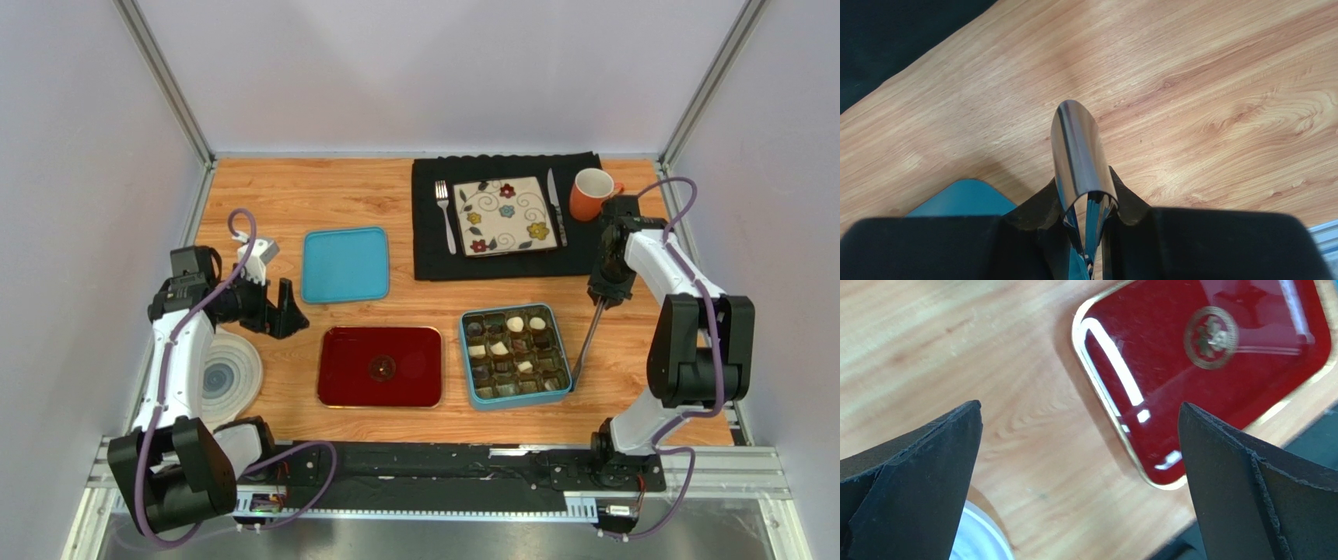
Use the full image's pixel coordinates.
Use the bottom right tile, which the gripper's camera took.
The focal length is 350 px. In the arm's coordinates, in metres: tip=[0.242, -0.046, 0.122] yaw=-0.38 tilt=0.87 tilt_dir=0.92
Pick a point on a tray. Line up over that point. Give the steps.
Tray: pixel (1209, 333)
Where the gripper would land: (1032, 387)
Gap right in the picture ≈ 0.157 m
Gap up in the picture ≈ 0.044 m
Picture right, in the arm's axes = (cos(yaw), sin(yaw)) = (cos(-0.38), sin(-0.38)) = (0.929, -0.371)
Picture up, in the arm's axes = (-sin(yaw), cos(yaw)) = (0.371, 0.929)
Move = gap right × picture right + gap up × picture up = 0.157 × (0.929, -0.371) + 0.044 × (0.371, 0.929) = (0.162, -0.017) m
Target = tip + move = (0.242, -0.046) + (0.162, -0.017) = (0.404, -0.063) m
Length of the move = √(0.162² + (-0.017)²) = 0.163 m
Lined up to begin with (within 0.02 m)? 0.163 ≥ 0.02, so no
